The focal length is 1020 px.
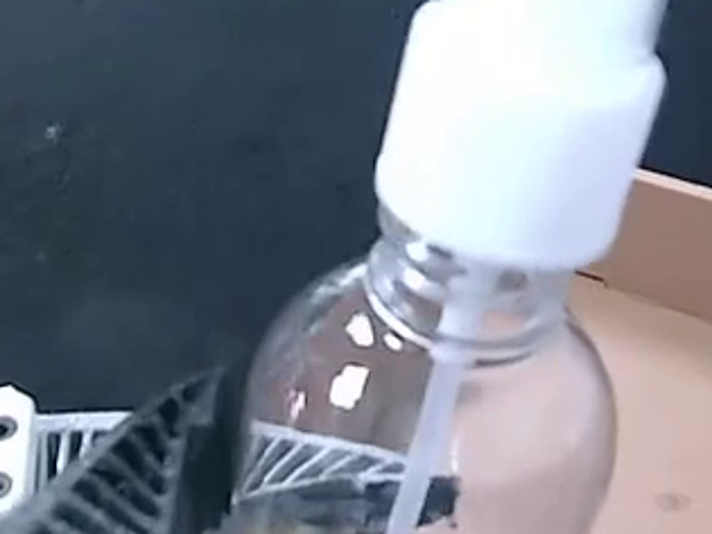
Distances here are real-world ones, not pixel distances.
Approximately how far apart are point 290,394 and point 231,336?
0.233 m

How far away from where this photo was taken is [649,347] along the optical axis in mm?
316

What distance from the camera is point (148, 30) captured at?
456mm

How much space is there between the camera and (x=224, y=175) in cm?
38.9

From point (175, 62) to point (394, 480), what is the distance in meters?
0.359

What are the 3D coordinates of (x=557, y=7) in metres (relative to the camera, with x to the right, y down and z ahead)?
(0.016, -0.021, 0.082)

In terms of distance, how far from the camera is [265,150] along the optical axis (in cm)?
39.5

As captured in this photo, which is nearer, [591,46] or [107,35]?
[591,46]

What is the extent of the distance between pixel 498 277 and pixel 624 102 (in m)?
0.020

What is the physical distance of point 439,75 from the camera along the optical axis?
0.088 m

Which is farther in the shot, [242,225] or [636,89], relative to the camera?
[242,225]

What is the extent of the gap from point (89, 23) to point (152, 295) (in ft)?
0.568

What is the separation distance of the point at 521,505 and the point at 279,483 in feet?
0.084

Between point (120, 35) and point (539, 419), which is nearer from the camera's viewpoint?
point (539, 419)

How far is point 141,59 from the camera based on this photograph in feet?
1.453

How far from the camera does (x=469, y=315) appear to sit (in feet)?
0.324

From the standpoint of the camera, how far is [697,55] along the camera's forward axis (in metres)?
0.395

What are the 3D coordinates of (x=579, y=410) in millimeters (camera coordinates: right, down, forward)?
(23, 15, 108)

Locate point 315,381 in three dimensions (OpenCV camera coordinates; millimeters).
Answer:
(-4, 12, 107)

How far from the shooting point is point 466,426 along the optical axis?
0.105 m
